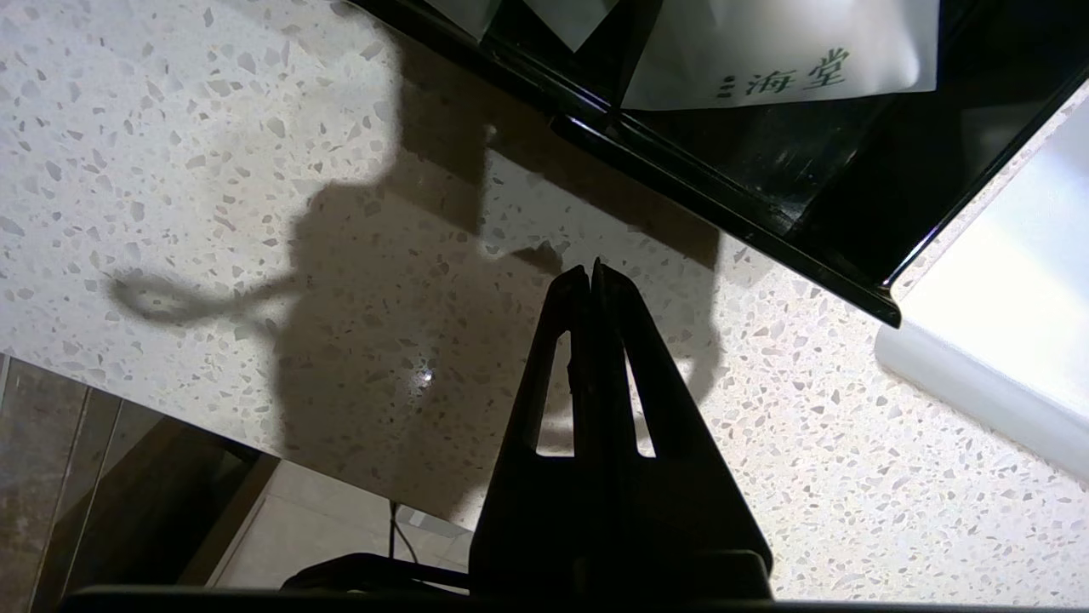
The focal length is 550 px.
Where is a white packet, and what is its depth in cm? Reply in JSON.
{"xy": [735, 52], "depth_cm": 11.4}
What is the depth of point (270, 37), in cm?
13.7
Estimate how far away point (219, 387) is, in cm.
17.9
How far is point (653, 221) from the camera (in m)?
0.159
